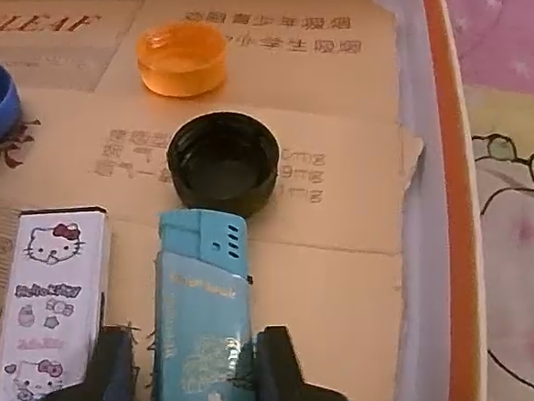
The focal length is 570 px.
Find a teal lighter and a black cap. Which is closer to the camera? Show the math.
Teal lighter: pixel (203, 377), depth ≈ 11.7 cm
Black cap: pixel (223, 159), depth ≈ 15.9 cm
Comparison: 11.7 < 15.9
Closer to the camera: teal lighter
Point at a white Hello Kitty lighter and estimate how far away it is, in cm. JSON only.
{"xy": [49, 320], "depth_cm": 12.7}
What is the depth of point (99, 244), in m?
0.14
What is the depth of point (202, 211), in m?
0.14
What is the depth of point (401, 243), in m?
0.15
